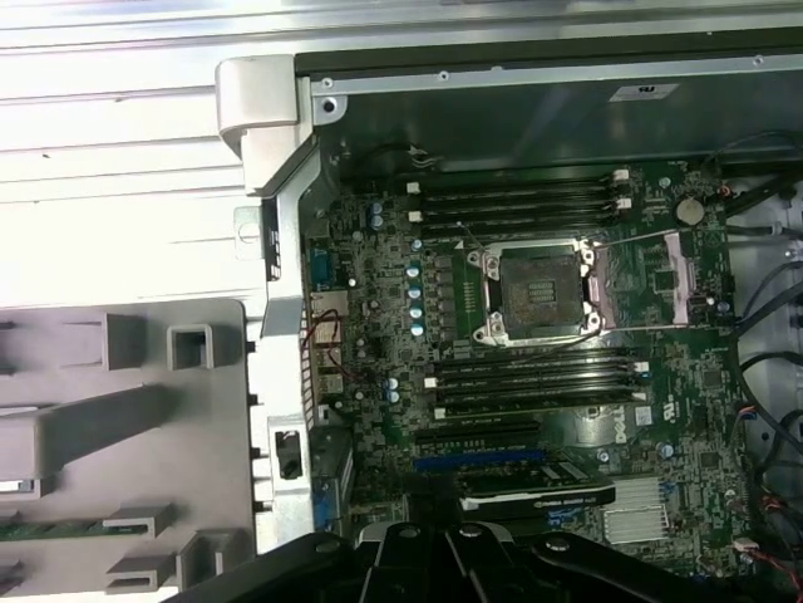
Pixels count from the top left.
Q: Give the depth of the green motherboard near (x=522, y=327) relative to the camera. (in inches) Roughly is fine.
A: It's about 14 in away.
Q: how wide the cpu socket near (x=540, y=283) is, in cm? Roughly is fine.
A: The cpu socket near (x=540, y=283): about 8 cm.
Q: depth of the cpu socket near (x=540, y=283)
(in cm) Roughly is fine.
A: It's 36 cm away.
